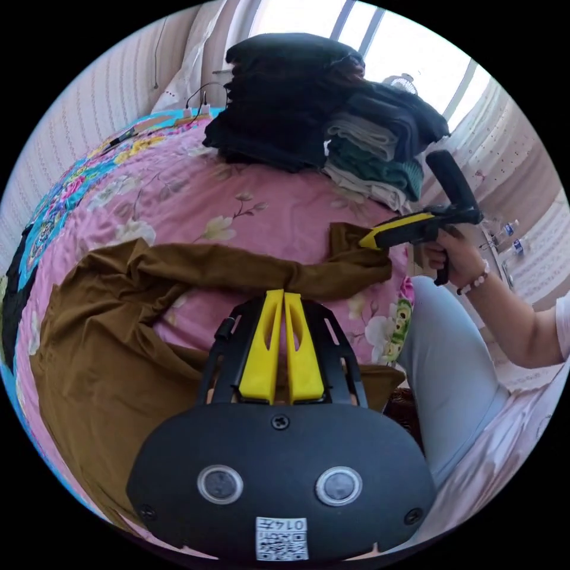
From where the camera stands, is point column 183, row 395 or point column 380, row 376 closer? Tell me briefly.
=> Point column 183, row 395, it seems.
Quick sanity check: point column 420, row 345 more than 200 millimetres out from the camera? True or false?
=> true
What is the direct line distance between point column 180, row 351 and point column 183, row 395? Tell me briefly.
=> Around 53 millimetres.
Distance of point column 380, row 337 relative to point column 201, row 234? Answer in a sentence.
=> I'd say 331 millimetres.
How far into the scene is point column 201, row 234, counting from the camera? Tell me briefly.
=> Roughly 240 millimetres.
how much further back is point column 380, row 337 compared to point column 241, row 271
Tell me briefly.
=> Around 34 millimetres, I think.
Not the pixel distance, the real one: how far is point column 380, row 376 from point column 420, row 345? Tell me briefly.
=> About 160 millimetres apart.
